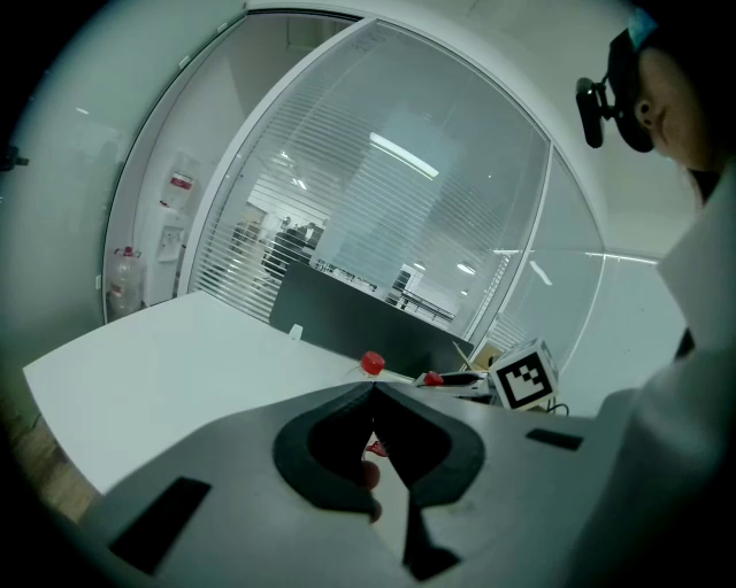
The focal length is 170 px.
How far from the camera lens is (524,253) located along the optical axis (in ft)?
2.178

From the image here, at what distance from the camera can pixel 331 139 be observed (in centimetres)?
49.1

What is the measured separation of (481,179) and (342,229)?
635 mm

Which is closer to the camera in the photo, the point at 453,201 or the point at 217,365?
the point at 217,365

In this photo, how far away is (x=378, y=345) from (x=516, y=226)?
33.36 inches

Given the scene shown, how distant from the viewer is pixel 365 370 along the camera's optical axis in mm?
223

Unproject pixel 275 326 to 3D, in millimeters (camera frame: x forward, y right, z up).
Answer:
(538, -328, -110)

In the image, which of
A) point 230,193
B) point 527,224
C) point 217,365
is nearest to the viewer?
point 217,365

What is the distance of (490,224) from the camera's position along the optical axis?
64.4cm

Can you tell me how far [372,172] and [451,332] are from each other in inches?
29.32

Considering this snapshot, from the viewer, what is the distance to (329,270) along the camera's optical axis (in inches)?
24.11

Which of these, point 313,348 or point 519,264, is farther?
point 519,264

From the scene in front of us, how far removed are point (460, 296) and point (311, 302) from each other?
610 mm

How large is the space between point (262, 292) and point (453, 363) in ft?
2.696

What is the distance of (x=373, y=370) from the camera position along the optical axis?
8.66 inches

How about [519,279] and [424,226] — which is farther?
[519,279]

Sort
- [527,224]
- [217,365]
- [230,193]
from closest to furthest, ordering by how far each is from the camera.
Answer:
[217,365]
[230,193]
[527,224]

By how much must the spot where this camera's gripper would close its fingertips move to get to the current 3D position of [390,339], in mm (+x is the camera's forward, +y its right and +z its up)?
(508, 58, -112)

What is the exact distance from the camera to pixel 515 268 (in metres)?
0.685

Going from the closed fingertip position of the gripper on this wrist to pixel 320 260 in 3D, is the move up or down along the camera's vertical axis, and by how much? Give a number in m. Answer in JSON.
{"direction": "up", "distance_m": 0.176}

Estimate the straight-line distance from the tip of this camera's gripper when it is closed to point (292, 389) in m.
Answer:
0.360

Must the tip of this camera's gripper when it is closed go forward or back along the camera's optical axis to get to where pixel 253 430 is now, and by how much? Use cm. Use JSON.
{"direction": "back", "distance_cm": 6.6}

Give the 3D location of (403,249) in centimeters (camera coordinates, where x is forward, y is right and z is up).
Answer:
(63.7, 11.6, 16.9)

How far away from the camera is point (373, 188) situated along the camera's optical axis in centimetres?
56.8

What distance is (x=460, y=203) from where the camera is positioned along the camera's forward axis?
615 mm

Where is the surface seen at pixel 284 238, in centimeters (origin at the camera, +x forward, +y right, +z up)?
(55.4, -30.7, 19.7)
